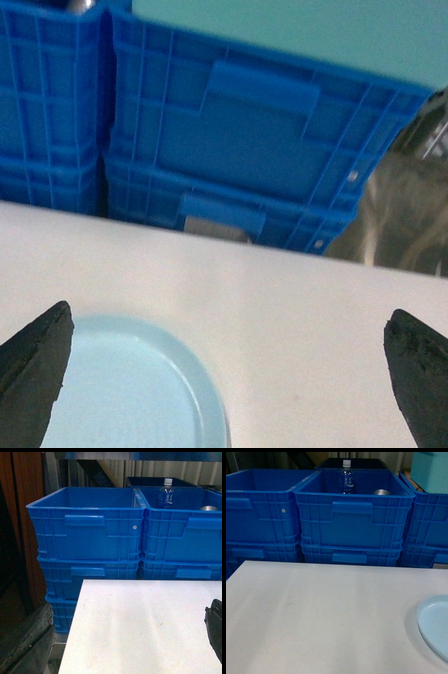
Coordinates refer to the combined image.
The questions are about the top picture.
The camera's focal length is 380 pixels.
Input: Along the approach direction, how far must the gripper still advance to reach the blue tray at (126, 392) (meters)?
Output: Approx. 0.12 meters.
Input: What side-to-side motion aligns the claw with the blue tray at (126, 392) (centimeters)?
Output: Something like 6 centimeters left.
